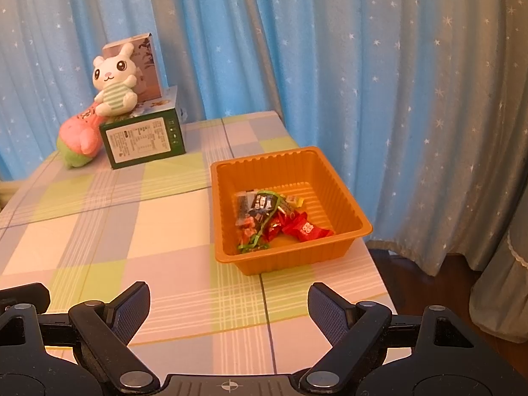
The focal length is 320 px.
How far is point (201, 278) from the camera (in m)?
0.467
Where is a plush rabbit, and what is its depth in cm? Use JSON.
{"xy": [115, 78], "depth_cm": 70.9}
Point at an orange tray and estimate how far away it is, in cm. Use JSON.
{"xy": [302, 173], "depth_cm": 61.2}
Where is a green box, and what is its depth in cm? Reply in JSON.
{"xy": [145, 134], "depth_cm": 75.7}
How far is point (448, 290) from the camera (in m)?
1.148
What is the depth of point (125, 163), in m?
0.790
